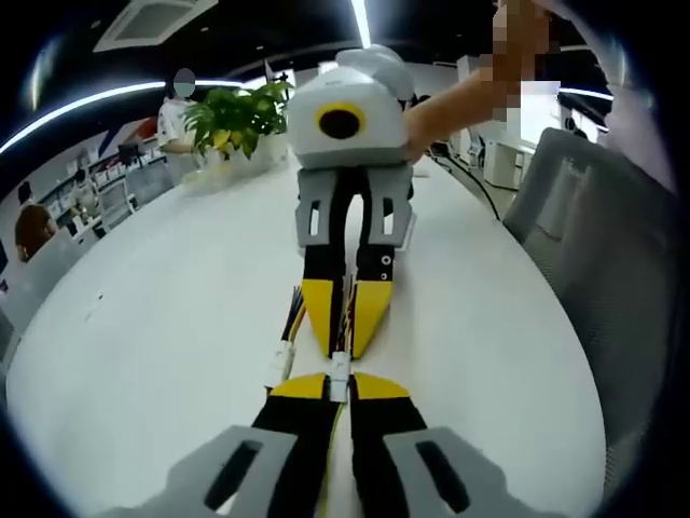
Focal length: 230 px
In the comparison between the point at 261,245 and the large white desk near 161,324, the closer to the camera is the large white desk near 161,324.
